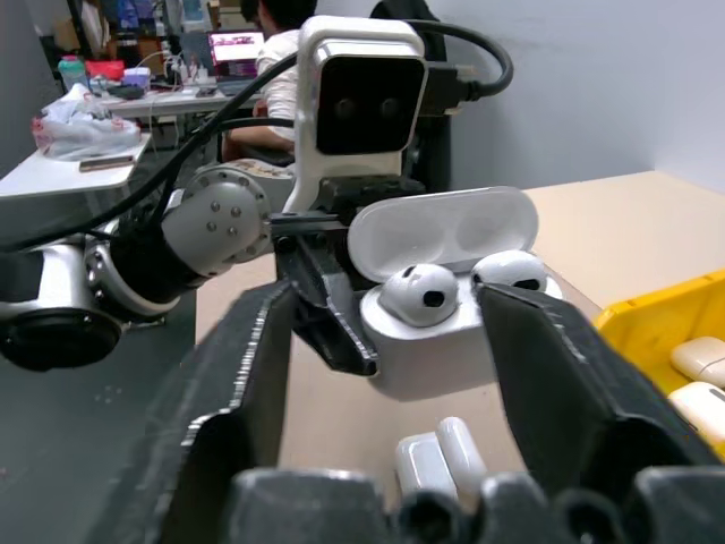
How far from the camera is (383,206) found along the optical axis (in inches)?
5.19

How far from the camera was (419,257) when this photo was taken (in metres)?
0.134

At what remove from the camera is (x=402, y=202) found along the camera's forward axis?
0.133 m

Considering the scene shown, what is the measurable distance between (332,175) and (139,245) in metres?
0.143

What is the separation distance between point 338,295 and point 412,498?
7.3cm

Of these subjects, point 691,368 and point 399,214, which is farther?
point 691,368

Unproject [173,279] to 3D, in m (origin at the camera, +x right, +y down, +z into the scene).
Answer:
(-0.111, 0.005, 0.272)

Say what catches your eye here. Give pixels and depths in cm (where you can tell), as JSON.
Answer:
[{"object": "open case", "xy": [436, 360]}, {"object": "lid", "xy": [443, 230], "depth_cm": 13.6}]

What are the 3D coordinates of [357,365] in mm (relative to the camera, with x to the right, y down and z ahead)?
(0, 24, 115)

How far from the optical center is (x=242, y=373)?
0.207 ft

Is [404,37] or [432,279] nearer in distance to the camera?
[432,279]

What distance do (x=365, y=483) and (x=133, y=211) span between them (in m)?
0.254

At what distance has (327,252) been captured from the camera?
15.1 cm

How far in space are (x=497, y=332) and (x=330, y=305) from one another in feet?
0.157

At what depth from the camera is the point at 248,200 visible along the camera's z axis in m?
0.249

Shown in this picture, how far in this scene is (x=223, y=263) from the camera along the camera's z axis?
27.2 centimetres

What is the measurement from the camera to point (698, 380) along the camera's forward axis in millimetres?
329

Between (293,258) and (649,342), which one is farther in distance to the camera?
(649,342)
